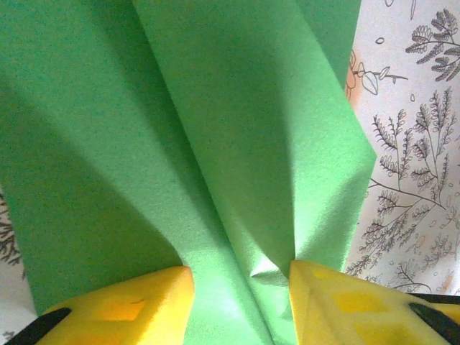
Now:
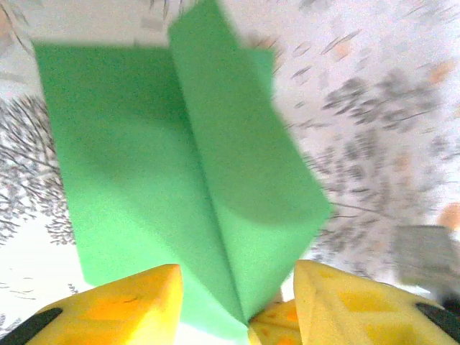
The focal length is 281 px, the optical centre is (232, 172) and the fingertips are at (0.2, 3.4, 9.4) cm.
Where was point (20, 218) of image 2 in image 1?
out of view
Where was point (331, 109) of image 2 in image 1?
[415, 53]
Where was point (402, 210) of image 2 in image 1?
[454, 198]
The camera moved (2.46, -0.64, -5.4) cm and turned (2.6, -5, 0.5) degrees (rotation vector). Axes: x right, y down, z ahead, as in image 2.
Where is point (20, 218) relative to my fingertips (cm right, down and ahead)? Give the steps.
Same point in image 1: out of view, so can't triangulate
Depth by eye ≈ 11.1 cm
Right of the camera = (x - centre x) * depth / focal length = (20 - 232) * 11.1 / 281 = -8.4 cm
Down from the camera = (y - centre y) * depth / focal length = (218 - 172) * 11.1 / 281 = 1.8 cm
From the fingertips = (right, down, depth) - fingertips = (-8.4, 1.8, 11.1) - (0.2, 3.4, 9.4) = (-8.6, -1.6, 1.7) cm
Between the fingers? no
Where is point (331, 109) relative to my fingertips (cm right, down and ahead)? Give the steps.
Same point in image 1: (415, 53)
Lens distortion: small
Corrected for the turn = (415, 53) rotated by (-2.6, 5, -0.5) degrees = (447, 59)
Parallax in x = 447 - 331 = 116 px
Pixels from centre = 447 - 232 = 215 px
Depth = (focal length * move right - pixels from centre * move ahead) / parallax = (281 * 2.46 - 215 * (-5.4)) / 116 = (691.26 - (-1161)) / 116 = 1852.26 / 116 = 16.0 cm
Right of the camera = (x - centre x) * depth / focal length = (331 - 232) * 16.0 / 281 = 5.6 cm
Down from the camera = (y - centre y) * depth / focal length = (109 - 172) * 16.0 / 281 = -3.6 cm
From the fingertips = (right, down, depth) - fingertips = (5.6, -3.6, 16.0) - (0.2, 3.4, 9.4) = (5.4, -7.0, 6.6) cm
Between the fingers? no
